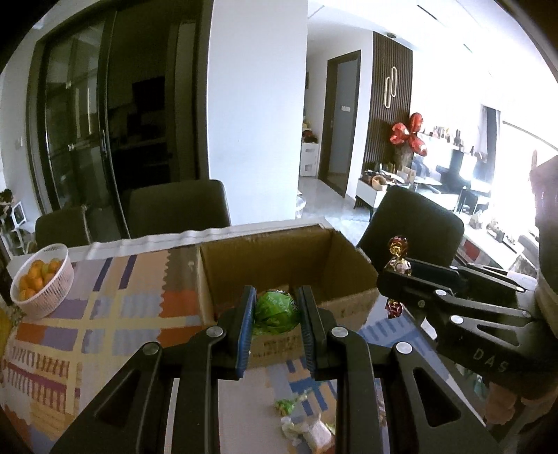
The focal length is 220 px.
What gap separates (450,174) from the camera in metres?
2.625

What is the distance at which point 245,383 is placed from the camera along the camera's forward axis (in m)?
0.270

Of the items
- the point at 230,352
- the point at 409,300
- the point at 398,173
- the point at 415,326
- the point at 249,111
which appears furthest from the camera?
the point at 398,173

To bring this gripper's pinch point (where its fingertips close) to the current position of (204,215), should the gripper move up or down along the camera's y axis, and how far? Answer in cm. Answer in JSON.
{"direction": "up", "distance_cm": 11.3}

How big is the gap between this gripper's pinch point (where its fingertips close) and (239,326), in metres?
0.047

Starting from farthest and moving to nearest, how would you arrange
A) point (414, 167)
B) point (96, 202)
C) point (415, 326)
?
point (414, 167), point (96, 202), point (415, 326)

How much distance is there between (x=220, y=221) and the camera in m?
0.744

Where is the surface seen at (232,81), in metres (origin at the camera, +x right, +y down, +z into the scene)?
(-0.260, -0.912, 0.994)

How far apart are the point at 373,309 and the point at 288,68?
53.10 inches

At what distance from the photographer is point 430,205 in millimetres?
630

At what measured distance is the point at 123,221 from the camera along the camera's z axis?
53.91 inches

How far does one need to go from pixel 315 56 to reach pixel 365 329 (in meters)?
4.172

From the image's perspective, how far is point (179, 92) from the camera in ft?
3.504

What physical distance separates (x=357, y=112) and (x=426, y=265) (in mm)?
2765

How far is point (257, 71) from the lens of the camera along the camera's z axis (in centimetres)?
99.3

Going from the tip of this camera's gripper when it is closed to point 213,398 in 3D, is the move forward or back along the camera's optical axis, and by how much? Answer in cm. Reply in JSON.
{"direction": "back", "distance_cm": 7.8}

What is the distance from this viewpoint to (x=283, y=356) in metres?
0.287

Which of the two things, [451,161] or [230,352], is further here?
[451,161]

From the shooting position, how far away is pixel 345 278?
350 mm

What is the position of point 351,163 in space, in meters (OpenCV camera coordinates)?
(0.980, -0.969, 2.575)

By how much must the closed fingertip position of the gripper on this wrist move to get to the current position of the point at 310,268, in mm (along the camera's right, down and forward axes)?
(64, 24, 269)

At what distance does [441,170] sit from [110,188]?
4455 mm

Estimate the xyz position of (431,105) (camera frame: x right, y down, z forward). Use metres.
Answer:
(2.175, -1.859, 1.986)

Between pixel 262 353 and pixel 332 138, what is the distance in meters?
3.640

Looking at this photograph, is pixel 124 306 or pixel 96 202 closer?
pixel 124 306

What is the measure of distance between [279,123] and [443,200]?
8.803 ft

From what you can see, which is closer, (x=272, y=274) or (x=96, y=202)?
(x=272, y=274)
